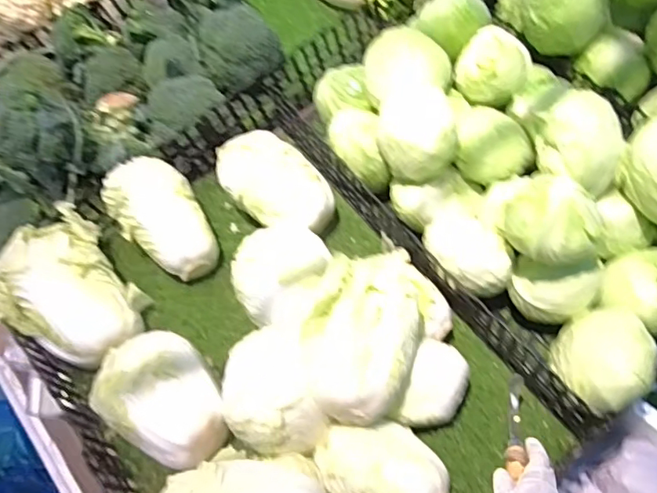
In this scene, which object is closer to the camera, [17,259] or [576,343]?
[576,343]

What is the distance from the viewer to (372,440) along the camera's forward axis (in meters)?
0.608

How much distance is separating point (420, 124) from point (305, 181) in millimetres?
203

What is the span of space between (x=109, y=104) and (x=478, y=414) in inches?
28.23

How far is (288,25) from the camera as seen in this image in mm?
1066

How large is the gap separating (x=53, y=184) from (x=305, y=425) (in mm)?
601

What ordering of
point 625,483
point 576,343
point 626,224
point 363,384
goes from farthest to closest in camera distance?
1. point 625,483
2. point 626,224
3. point 576,343
4. point 363,384

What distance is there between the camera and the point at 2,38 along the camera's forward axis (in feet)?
3.549

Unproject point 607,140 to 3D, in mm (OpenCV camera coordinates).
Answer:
(364, -139, 643)

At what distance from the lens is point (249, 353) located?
2.124ft

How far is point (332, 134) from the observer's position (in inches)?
32.91

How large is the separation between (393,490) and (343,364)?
6.26 inches

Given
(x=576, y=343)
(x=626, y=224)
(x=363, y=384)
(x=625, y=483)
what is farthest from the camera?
(x=625, y=483)

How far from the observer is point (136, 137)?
0.932 m

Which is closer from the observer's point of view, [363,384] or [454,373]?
[363,384]

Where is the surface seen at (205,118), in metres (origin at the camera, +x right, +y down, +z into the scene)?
(-0.183, -0.198, 0.907)

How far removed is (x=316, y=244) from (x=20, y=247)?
0.378 m

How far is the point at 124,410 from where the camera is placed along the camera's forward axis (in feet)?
2.156

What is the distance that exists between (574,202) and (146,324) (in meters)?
0.614

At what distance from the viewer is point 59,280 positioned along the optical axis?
766 mm

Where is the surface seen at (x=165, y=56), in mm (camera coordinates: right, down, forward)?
(-255, -308, 964)

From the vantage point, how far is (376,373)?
1.881ft

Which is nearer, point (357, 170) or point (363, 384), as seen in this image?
point (363, 384)
